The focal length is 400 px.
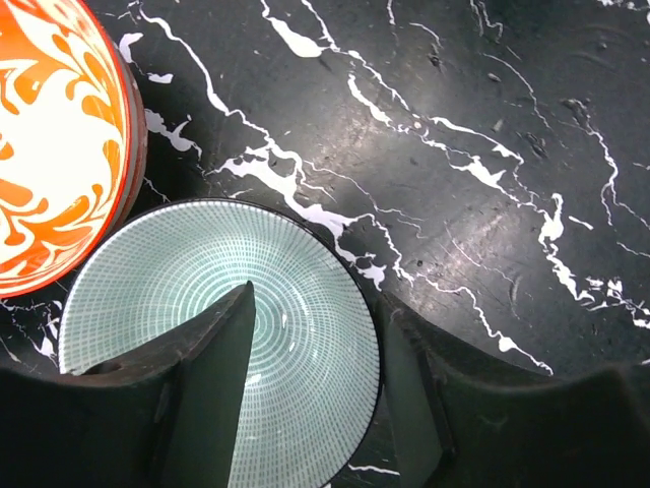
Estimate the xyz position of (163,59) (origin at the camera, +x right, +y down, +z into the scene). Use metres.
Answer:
(-0.070, -0.085, 0.179)

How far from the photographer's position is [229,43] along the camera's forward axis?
17.6 centimetres

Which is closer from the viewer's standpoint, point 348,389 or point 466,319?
point 348,389

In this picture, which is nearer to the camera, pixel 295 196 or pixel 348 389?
pixel 348 389

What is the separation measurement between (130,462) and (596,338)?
7.70 inches

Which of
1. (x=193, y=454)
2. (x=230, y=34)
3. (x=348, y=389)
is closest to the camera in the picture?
(x=193, y=454)

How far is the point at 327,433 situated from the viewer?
0.15 m

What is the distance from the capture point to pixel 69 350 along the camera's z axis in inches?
5.50

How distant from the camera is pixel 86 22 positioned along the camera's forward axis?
0.13 metres

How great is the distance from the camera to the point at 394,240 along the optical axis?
18.1 centimetres

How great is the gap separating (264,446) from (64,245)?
11.2 centimetres

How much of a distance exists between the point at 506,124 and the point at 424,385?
132mm

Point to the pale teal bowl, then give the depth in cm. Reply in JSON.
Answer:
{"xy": [173, 264], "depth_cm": 15.6}

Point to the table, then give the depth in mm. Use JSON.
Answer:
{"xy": [488, 183], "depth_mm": 174}

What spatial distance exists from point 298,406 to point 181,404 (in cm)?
9.4

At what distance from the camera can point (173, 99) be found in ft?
0.59

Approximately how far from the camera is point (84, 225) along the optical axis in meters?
0.16

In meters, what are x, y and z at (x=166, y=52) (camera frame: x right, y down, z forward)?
(-0.069, -0.088, 0.178)

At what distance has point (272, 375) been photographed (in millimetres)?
175
